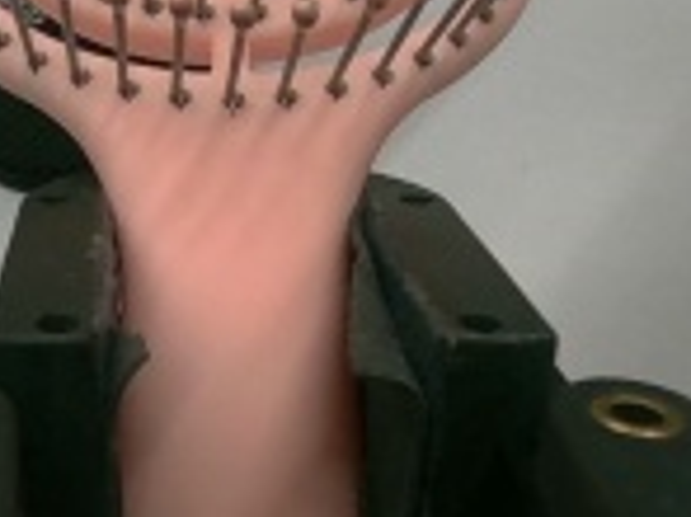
[request] What's the camera depth reading for the brush at 232,209? I need it in cm.
[reply] approx. 9.6 cm
[request] What distance separates the point at 312,209 from the camera? I need it in cm.
[reply] approx. 9.8 cm
[request] Could you tell me how far apart the point at 152,387 and the brush at 232,209 really are? I need it in cm.
[reply] approx. 1.8 cm
[request] So how far away from us is the point at 265,138 in this picture? I need it in cm.
[reply] approx. 9.7 cm
[request] Could you tell me how far apart the point at 326,213 and the point at 265,138 really are? I need it in cm.
[reply] approx. 0.9 cm
[request] Estimate the camera's range to the point at 594,397. I need it in cm.
[reply] approx. 8.1 cm
[request] What's the distance from my viewpoint to the point at 326,213? I need it in cm.
[reply] approx. 9.9 cm
